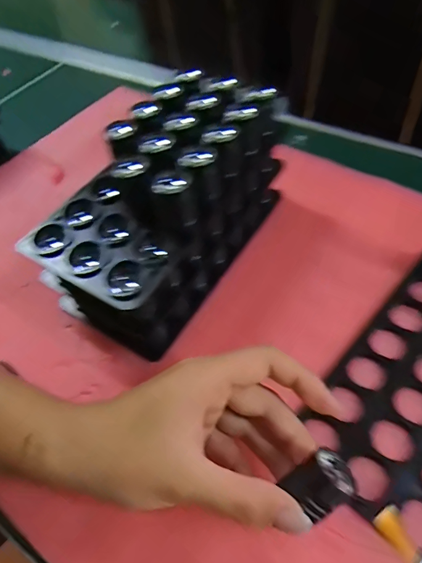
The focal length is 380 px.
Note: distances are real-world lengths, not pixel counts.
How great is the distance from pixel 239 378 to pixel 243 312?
0.283 feet

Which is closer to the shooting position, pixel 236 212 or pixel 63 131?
pixel 236 212

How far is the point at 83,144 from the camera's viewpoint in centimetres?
44.2

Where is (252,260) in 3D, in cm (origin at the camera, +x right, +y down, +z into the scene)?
(3.1, -1.6, 28.3)

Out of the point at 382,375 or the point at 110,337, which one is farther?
the point at 110,337

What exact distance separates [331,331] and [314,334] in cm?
1.2

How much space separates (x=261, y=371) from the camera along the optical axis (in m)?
0.190

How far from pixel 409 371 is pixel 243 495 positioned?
0.144 m

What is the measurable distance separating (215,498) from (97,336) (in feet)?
0.525

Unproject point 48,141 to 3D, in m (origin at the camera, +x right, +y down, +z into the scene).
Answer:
(-0.189, -0.163, 0.438)

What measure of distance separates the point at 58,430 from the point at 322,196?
0.886 ft

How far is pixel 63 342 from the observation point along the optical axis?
28.3 cm

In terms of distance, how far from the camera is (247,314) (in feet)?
0.879

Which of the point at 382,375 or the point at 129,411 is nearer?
the point at 129,411

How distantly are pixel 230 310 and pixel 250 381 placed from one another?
0.085m

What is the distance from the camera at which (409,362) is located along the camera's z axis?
246 mm

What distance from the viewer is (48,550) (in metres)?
0.210

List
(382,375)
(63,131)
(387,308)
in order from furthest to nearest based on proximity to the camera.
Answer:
(63,131), (387,308), (382,375)

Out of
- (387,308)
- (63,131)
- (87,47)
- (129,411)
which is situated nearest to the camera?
(129,411)

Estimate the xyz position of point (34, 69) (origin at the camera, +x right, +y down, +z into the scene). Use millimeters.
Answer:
(-265, -319, 567)

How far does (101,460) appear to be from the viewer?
0.173m

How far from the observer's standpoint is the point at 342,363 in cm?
24.9

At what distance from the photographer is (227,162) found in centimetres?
24.2
